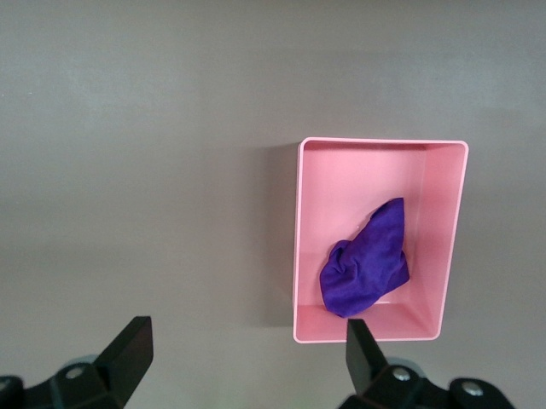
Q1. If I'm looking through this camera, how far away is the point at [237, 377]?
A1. 64.6 centimetres

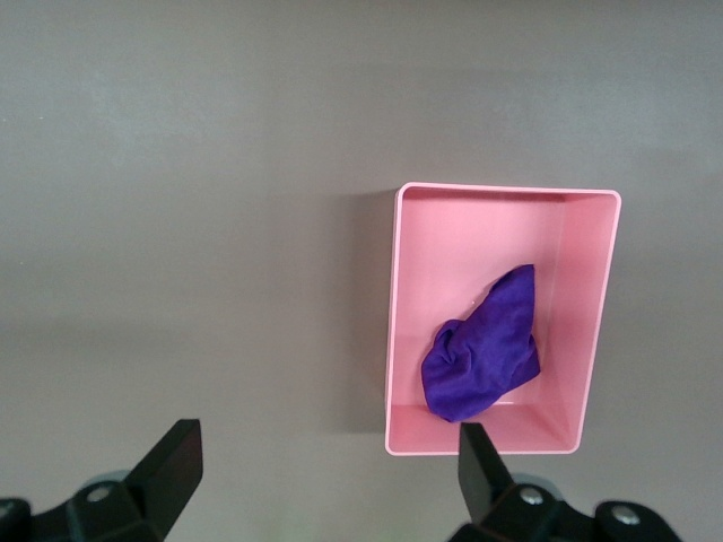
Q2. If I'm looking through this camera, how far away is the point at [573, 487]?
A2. 66.7 centimetres

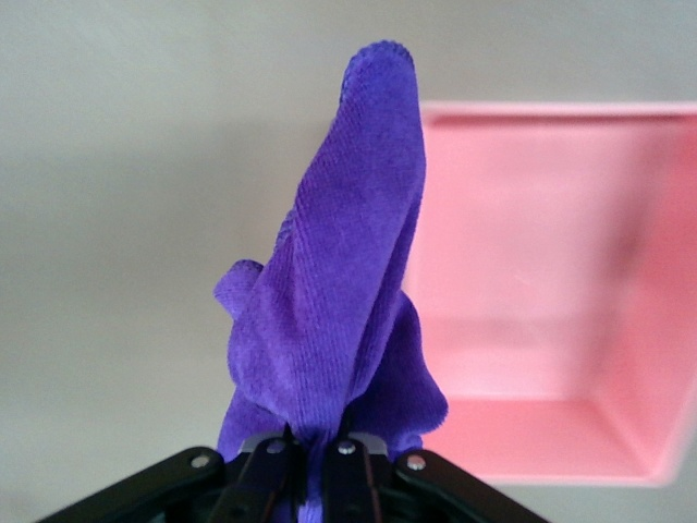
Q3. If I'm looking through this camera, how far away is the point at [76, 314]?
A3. 43.1 centimetres

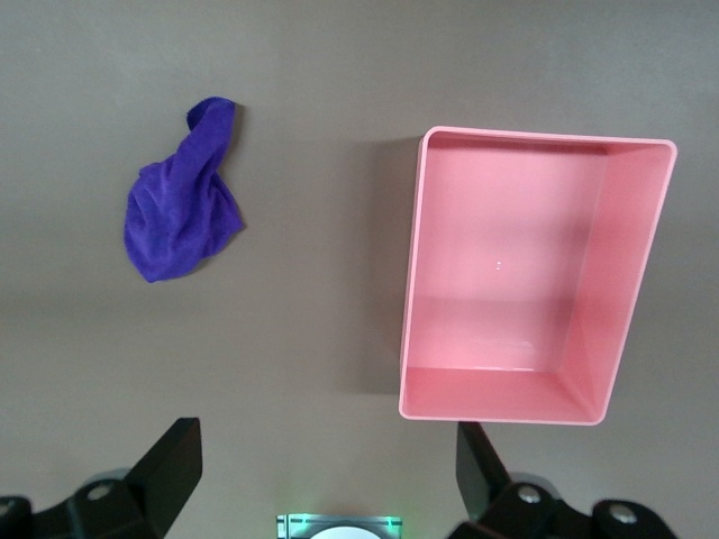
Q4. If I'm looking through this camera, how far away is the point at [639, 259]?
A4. 45.9 centimetres

